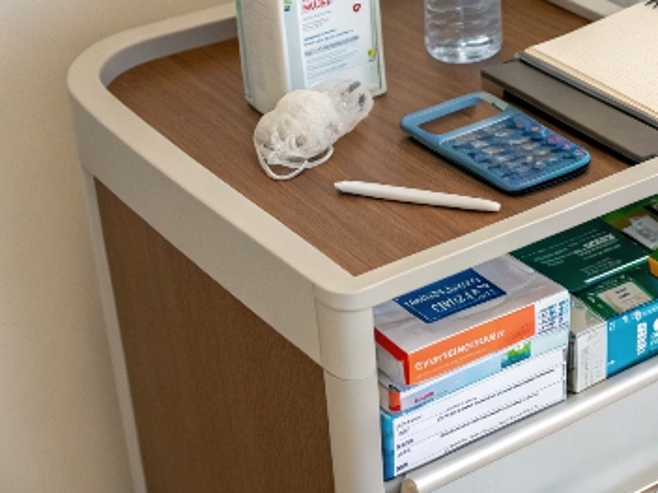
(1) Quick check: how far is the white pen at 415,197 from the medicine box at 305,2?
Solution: 0.19 m
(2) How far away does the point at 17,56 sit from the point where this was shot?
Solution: 1.78 m
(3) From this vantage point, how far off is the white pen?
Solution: 1.51 m
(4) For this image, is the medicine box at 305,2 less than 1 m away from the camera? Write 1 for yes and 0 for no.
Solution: 0
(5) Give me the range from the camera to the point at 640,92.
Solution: 1.62 m
